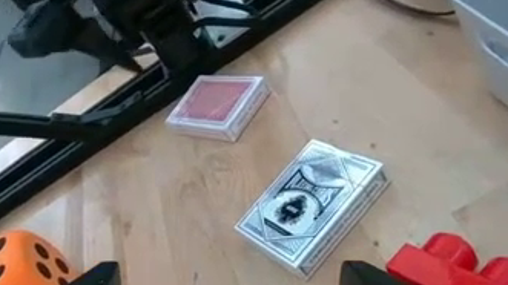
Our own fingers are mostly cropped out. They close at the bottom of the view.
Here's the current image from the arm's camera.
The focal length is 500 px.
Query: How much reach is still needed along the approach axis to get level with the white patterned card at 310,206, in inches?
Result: approx. 8.4 inches
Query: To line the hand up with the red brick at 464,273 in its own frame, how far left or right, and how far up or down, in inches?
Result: 4.9 inches to the right, then 2.5 inches down
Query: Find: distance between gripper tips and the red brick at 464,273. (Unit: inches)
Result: approx. 7.1 inches
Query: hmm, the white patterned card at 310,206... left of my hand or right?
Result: right
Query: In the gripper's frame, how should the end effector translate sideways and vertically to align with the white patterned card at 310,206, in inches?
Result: 3.0 inches to the right, then 2.7 inches down
